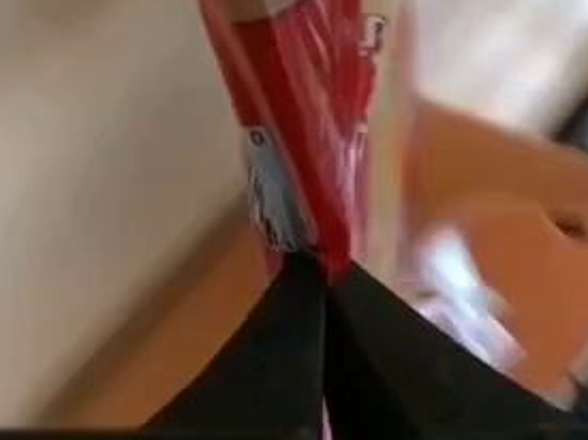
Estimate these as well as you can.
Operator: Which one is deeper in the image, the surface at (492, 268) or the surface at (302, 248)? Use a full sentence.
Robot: Out of the surface at (302, 248) and the surface at (492, 268), the one further from the camera is the surface at (492, 268).
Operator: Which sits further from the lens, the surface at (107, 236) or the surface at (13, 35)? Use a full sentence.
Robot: Between the surface at (13, 35) and the surface at (107, 236), the greater distance from the camera belongs to the surface at (107, 236).
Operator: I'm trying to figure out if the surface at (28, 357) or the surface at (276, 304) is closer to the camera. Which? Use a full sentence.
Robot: In the comparison between the surface at (28, 357) and the surface at (276, 304), the closer to the camera is the surface at (276, 304).
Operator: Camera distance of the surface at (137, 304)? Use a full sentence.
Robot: Measured from the camera, the surface at (137, 304) is 27 centimeters away.
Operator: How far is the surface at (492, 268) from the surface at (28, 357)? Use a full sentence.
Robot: In the real scene, the surface at (492, 268) and the surface at (28, 357) are separated by 26 centimeters, point to point.
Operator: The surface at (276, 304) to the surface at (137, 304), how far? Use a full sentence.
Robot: The vector from the surface at (276, 304) to the surface at (137, 304) has a length of 19 centimeters.
